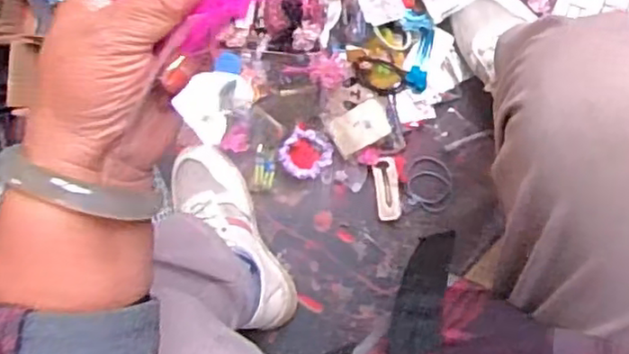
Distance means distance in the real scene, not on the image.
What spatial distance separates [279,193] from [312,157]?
68mm

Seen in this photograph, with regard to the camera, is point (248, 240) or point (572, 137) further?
point (248, 240)

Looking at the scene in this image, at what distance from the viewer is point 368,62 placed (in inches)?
28.95

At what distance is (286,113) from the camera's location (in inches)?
31.09

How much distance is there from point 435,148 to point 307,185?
0.168m

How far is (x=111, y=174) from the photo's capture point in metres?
0.320

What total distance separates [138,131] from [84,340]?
98 millimetres

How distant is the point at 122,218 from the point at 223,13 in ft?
0.378

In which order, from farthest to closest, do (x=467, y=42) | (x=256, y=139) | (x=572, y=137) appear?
(x=256, y=139) > (x=467, y=42) > (x=572, y=137)

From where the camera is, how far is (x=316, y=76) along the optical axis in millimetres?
757

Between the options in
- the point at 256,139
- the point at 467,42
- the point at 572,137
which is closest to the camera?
the point at 572,137

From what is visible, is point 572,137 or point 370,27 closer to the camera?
point 572,137

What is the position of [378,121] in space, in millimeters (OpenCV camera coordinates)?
(77, -67, 761)

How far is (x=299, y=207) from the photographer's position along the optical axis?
32.76 inches

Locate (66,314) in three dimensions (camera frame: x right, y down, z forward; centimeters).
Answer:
(-11.0, 6.1, 31.5)

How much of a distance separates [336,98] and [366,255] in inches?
8.06

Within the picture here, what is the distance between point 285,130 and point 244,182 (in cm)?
9.1

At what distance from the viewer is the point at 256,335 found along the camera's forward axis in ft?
2.766

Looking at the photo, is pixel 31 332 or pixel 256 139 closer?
pixel 31 332

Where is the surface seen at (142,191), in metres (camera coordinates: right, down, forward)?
(-0.085, 0.006, 0.342)

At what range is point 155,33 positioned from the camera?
0.300 meters

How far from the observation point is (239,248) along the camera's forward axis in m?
0.754

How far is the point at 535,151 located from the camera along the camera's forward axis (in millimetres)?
315
